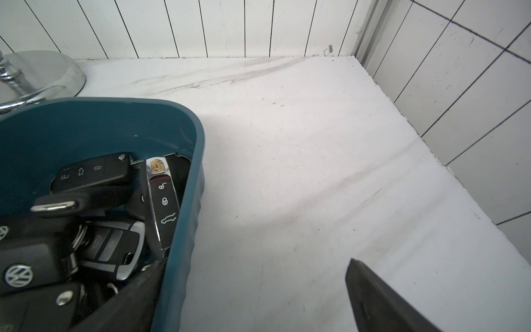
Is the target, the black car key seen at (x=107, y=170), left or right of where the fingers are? left
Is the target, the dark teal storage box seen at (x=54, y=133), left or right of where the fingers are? left
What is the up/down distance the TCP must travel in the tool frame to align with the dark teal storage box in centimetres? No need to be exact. 4 up
